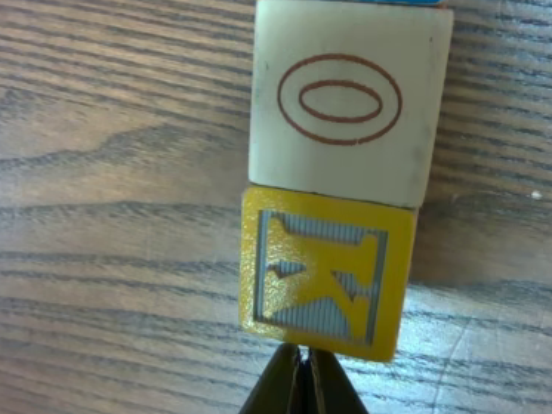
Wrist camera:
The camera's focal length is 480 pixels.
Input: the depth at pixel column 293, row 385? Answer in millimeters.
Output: ~76 millimeters
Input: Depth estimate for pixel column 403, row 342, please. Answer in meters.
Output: ~0.118 meters
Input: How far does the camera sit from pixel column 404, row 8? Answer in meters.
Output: ~0.066 meters
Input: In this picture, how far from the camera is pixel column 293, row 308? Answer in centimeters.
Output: ~8.8 centimeters
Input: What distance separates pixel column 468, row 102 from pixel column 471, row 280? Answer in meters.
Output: ~0.040 meters
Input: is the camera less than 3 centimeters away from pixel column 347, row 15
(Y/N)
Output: N
